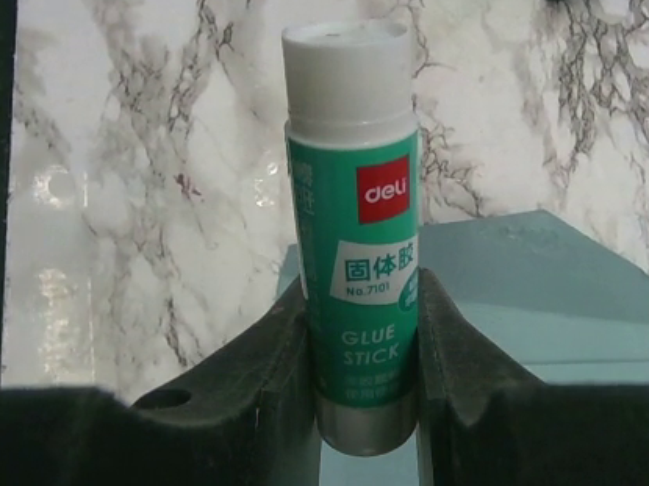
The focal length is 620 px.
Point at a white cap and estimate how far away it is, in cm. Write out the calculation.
Position in the image: (347, 66)
Edge pixels: (345, 22), (352, 148)
Span in pixels = sqrt((352 - 345)^2 + (148 - 22)^2) = 126 px
Actual span ≈ 1.7 cm
Depth = focal length * actual span / span in pixels = 620 * 1.7 / 126 = 8.4 cm
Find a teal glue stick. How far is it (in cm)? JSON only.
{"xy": [354, 127], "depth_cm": 8.1}
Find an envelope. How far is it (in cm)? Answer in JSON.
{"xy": [573, 311], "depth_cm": 31.6}
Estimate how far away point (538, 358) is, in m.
0.302
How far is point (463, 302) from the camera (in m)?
0.304
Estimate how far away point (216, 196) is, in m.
0.293
